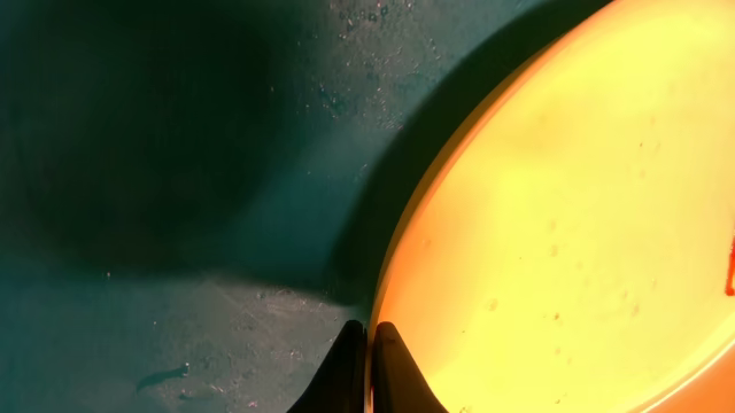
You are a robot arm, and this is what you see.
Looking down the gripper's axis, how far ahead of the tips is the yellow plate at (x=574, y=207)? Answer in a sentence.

Projected onto the approach axis, the distance from the fingertips to the yellow plate at (x=574, y=207) comes to 2.7 cm.

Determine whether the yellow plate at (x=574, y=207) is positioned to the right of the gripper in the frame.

Yep

